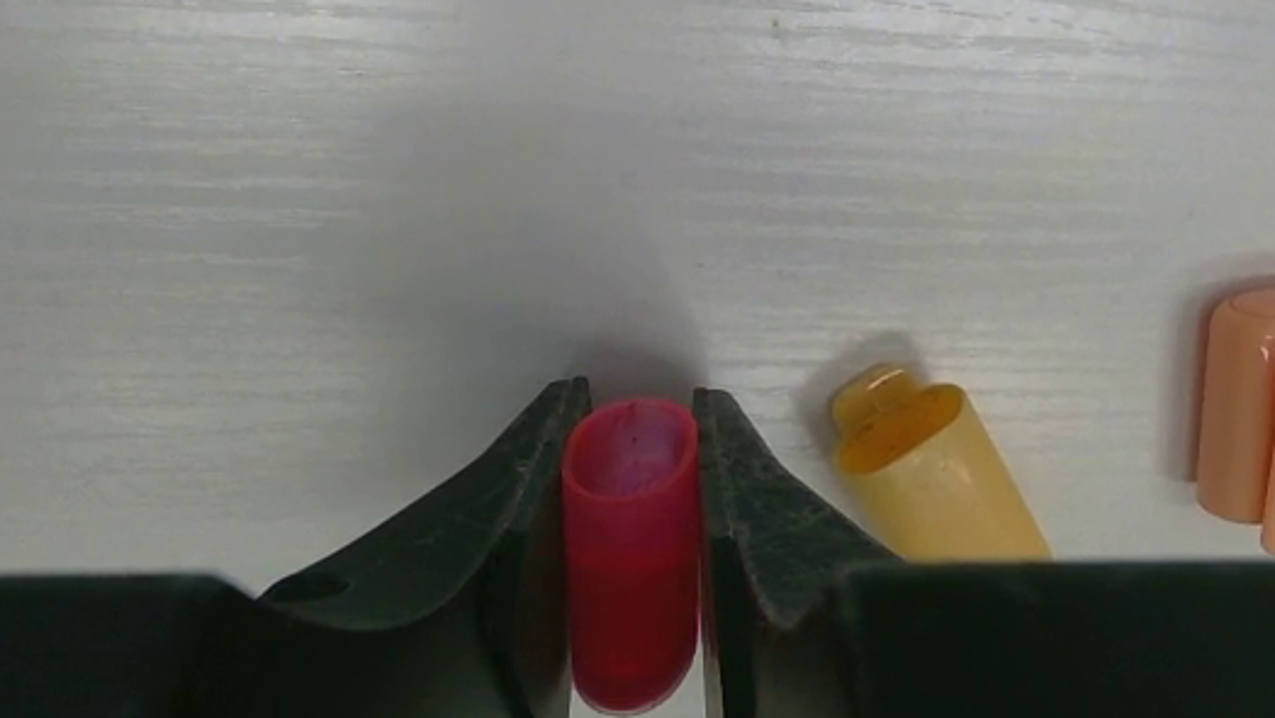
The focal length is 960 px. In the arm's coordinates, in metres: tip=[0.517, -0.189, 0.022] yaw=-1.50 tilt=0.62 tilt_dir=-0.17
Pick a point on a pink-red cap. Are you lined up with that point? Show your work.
Pink-red cap: pixel (628, 551)
Spot straight below the gripper: (641, 399)
Gap right in the image ≈ -0.007 m
Gap up in the image ≈ -0.002 m
Image right, in the arm's axes = (cos(yaw), sin(yaw)) = (cos(-1.50), sin(-1.50)) = (0.071, -0.997)
Image up, in the arm's axes = (-sin(yaw), cos(yaw)) = (0.997, 0.071)
Move = gap right × image right + gap up × image up = -0.007 × (0.071, -0.997) + (-0.002) × (0.997, 0.071) = (-0.002, 0.007) m
Goal = tip + move = (0.517, -0.189) + (-0.002, 0.007) = (0.515, -0.182) m
Length of the move = √((-0.002)² + 0.007²) = 0.007 m
Lined up (within 0.02 m)? 0.007 < 0.02, so yes
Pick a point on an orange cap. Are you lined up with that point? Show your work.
Orange cap: pixel (938, 468)
Spot straight below the gripper: (641, 399)
Gap right in the image ≈ 0.044 m
Gap up in the image ≈ -0.009 m
Image right, in the arm's axes = (cos(yaw), sin(yaw)) = (cos(-1.50), sin(-1.50)) = (0.071, -0.997)
Image up, in the arm's axes = (-sin(yaw), cos(yaw)) = (0.997, 0.071)
Move = gap right × image right + gap up × image up = 0.044 × (0.071, -0.997) + (-0.009) × (0.997, 0.071) = (-0.006, -0.045) m
Goal = tip + move = (0.517, -0.189) + (-0.006, -0.045) = (0.511, -0.234) m
Length of the move = √((-0.006)² + (-0.045)²) = 0.045 m
Lined up (within 0.02 m)? 0.045 ≥ 0.02, so no
